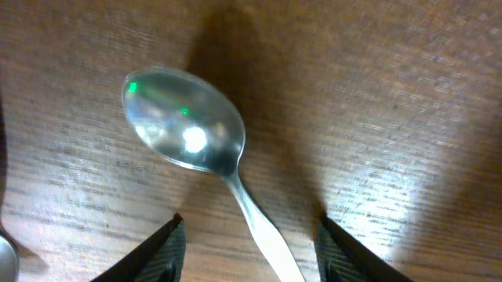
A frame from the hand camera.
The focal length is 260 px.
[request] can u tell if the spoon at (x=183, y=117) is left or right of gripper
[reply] left
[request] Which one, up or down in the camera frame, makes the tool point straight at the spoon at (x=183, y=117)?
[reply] up
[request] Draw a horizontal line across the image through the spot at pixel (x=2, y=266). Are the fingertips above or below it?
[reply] above
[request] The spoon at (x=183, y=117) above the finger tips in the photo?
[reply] yes
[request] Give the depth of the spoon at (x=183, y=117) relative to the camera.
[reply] 7.3 cm
